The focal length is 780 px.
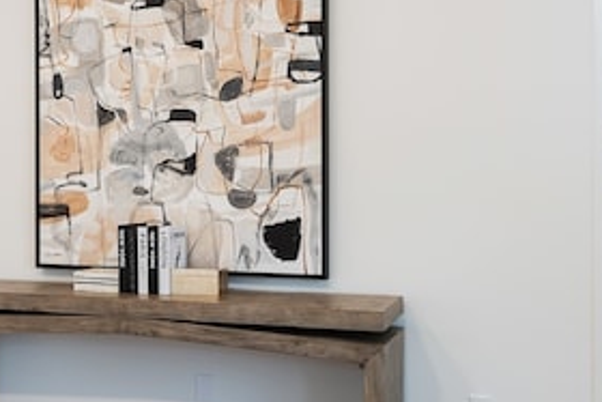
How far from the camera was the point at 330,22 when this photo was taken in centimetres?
286

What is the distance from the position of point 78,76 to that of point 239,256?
3.28ft

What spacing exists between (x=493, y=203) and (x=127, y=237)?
1313 mm

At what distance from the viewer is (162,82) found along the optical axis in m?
3.03

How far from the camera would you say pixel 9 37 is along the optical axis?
10.8 feet

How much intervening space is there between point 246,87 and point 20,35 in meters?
1.08

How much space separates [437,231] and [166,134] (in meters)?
1.10

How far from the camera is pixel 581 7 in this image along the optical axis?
2.61 meters

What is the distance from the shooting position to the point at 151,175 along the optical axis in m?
3.05

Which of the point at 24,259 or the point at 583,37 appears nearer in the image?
the point at 583,37

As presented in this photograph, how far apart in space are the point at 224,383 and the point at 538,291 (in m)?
1.23

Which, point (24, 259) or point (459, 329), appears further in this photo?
point (24, 259)

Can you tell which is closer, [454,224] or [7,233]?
[454,224]

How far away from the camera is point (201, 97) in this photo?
9.77 ft

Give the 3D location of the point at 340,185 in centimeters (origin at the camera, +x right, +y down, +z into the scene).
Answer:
(14, -5, 285)

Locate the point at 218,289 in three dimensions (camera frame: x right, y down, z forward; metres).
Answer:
(-0.30, 0.32, 2.79)

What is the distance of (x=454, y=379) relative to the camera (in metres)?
2.73

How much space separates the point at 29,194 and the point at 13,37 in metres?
0.67

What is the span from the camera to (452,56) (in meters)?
2.73

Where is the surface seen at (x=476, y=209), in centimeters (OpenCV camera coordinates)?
(60, 3, 270)

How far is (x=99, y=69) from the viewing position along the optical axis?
312 centimetres
